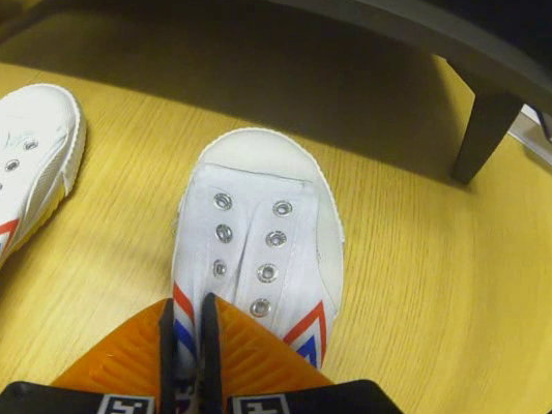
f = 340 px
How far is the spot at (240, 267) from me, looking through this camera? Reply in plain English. The spot at (240, 267) appears at a camera distance of 141 millimeters.
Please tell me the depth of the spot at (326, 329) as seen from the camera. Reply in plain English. The distance from the camera to the spot at (326, 329) is 138 millimeters.
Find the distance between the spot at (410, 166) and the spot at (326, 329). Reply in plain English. The estimated distance from the spot at (326, 329) to the spot at (410, 166) is 154 millimeters.
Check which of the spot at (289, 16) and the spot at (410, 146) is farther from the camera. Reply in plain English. Of the spot at (289, 16) and the spot at (410, 146), the one sitting further away is the spot at (289, 16).
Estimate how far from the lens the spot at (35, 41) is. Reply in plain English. Judging by eye, the spot at (35, 41) is 203 millimeters from the camera.
